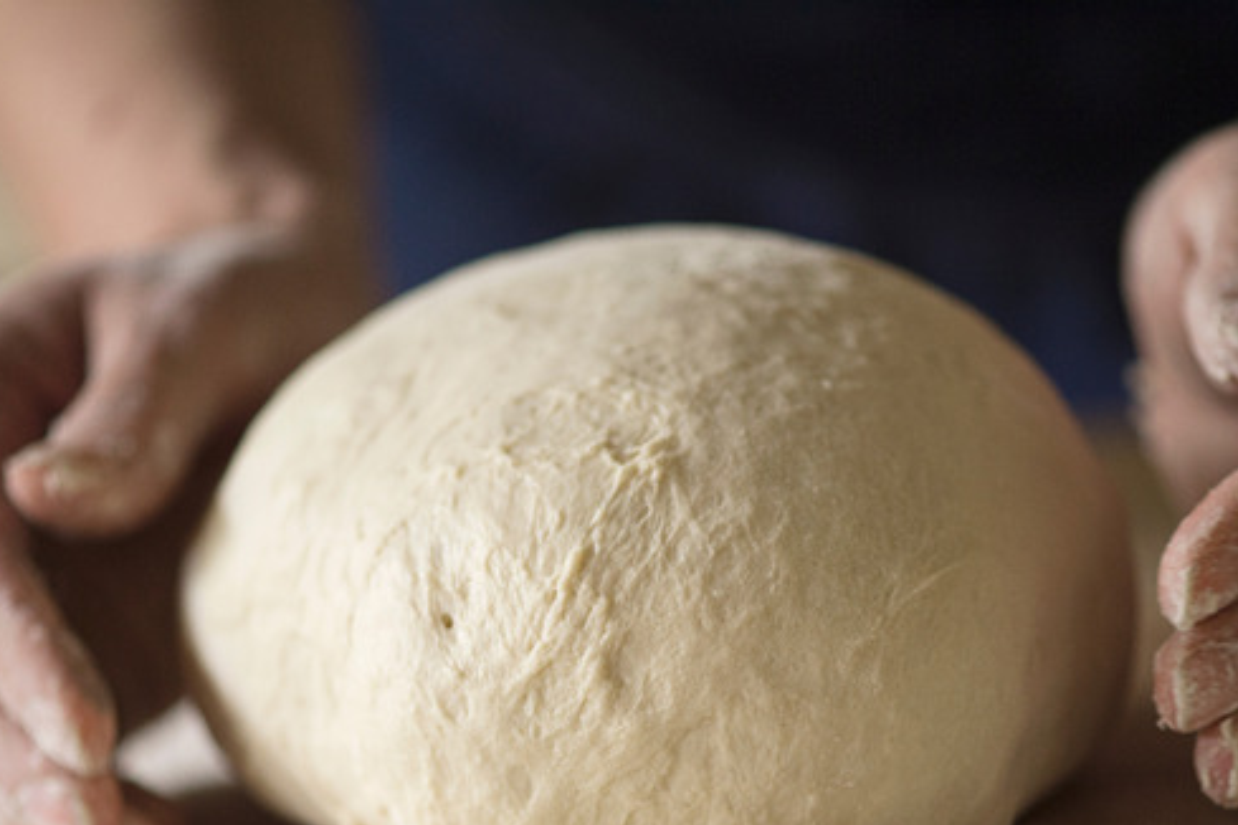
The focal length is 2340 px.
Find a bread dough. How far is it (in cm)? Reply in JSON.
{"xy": [662, 578], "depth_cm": 50.7}
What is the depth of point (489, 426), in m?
0.529
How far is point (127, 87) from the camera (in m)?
0.753
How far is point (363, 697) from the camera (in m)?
0.530
